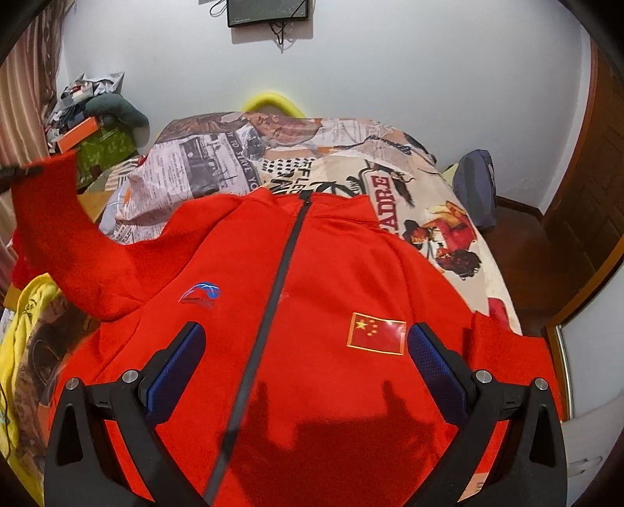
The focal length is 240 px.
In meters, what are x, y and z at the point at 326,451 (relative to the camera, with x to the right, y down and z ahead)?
(0.017, 0.157, 0.149)

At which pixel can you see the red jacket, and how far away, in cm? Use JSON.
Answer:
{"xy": [312, 273], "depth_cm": 26.2}

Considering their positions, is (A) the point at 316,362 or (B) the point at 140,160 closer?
(A) the point at 316,362

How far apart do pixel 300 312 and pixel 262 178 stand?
0.324m

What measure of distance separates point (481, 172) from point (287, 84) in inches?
44.56

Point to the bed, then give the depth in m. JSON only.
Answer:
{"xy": [429, 187], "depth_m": 0.417}

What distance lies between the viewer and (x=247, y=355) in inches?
8.11

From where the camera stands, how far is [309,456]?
0.146m

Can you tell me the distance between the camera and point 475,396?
0.056m

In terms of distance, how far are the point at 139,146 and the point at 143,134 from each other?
0.113m

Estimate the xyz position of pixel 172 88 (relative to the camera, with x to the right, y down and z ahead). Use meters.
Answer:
(-0.771, -0.993, 0.972)

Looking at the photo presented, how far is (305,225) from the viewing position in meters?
0.304

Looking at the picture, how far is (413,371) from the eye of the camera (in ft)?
0.657

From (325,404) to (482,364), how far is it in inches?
6.57

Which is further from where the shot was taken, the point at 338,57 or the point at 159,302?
the point at 338,57

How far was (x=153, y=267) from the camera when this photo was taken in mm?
320

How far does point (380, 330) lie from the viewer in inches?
9.02

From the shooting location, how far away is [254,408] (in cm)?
17.2

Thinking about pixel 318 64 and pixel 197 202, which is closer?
pixel 197 202
